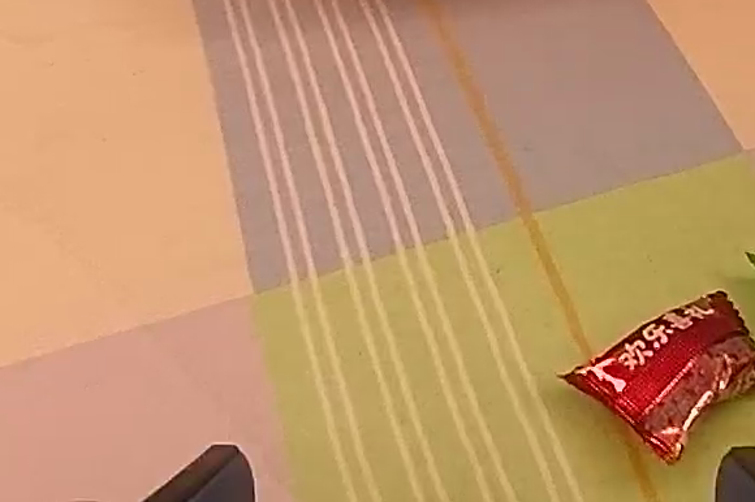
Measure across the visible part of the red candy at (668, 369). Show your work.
Actual size ≈ 2.6 cm
Edge pixels: (639, 326), (699, 416)
Size in the image = √((699 - 639)² + (416 - 326)²) = 108 px
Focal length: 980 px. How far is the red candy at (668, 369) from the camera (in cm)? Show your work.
Depth = focal length × actual size / size in the image = 980 × 2.6 / 108 = 23.6 cm
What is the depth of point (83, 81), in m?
0.291
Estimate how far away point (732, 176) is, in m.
0.277
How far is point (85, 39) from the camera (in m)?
0.302
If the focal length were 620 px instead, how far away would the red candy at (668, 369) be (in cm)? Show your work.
Depth = focal length × actual size / size in the image = 620 × 2.6 / 108 = 14.9 cm
